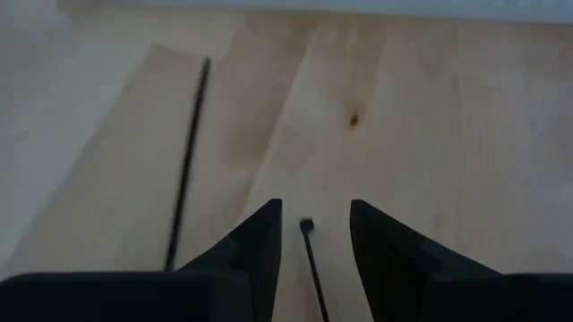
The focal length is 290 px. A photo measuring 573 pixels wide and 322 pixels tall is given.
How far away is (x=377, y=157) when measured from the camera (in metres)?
0.148

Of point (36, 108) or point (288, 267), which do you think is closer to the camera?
point (288, 267)

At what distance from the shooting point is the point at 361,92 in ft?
0.534

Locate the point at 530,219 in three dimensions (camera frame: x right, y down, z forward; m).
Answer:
(0.115, 0.027, 0.137)

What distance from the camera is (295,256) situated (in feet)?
0.423

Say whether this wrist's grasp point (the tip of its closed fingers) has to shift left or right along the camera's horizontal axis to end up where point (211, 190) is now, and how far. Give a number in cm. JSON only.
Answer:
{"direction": "left", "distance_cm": 4.8}

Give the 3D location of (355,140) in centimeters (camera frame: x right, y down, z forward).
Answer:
(3.5, -1.1, 15.1)

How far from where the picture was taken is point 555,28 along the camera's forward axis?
185 mm

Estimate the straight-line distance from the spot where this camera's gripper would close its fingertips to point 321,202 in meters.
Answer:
0.030

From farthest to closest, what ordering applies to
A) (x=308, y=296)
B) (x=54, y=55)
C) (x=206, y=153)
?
(x=54, y=55) > (x=206, y=153) > (x=308, y=296)

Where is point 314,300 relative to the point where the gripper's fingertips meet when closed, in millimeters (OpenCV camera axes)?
(0, 40, 13)

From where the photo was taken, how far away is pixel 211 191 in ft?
0.457

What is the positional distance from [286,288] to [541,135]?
0.513ft

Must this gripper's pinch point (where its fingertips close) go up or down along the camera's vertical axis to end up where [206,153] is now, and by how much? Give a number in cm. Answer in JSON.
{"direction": "up", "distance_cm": 2.3}

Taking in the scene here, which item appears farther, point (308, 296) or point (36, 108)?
point (36, 108)

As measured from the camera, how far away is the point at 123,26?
7.03 inches

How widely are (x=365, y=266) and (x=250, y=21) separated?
0.524 feet

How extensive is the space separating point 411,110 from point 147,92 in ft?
0.478

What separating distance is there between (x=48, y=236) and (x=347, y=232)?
135 millimetres

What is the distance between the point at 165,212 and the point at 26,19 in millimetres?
161

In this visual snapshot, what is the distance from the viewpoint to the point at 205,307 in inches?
1.44

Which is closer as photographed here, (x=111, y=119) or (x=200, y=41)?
(x=111, y=119)

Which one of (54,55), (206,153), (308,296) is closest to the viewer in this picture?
(308,296)

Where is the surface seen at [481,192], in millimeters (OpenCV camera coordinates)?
(95, 15, 142)

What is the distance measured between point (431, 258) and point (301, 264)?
2.90 inches

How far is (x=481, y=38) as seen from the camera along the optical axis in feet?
0.591

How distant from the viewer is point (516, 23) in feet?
0.610
